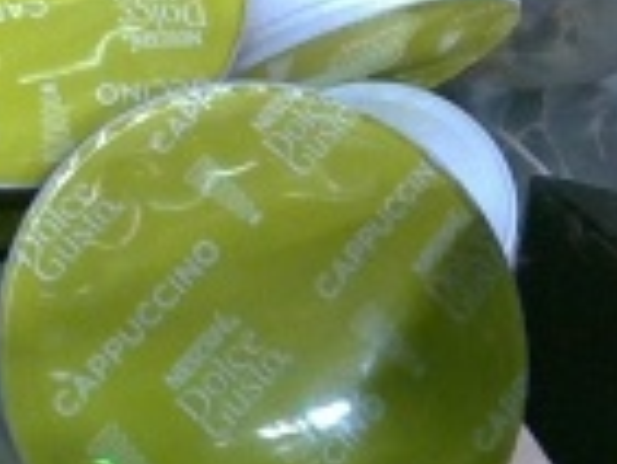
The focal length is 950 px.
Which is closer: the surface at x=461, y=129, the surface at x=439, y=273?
surface at x=439, y=273
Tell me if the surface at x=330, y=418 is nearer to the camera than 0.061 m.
No
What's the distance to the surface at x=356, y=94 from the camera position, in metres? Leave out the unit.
0.13
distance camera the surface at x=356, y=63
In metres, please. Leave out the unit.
0.13
